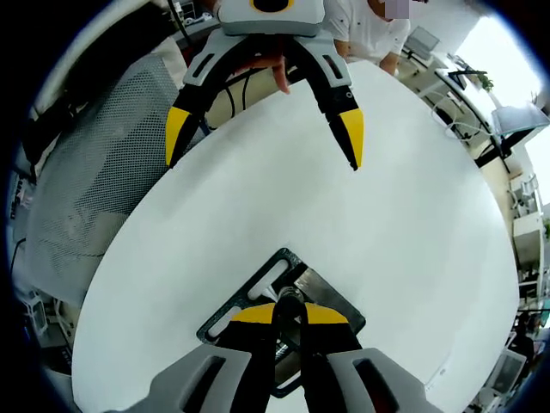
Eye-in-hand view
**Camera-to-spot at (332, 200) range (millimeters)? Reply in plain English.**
Roughly 211 mm.

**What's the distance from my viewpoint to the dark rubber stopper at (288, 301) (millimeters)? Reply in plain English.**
Approximately 120 mm.

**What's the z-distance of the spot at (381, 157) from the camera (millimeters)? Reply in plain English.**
About 235 mm.

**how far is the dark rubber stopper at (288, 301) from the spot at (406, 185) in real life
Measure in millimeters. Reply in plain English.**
I'd say 235 mm.

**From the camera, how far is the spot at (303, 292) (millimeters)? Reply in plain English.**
143 mm or so.

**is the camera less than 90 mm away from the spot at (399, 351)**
no

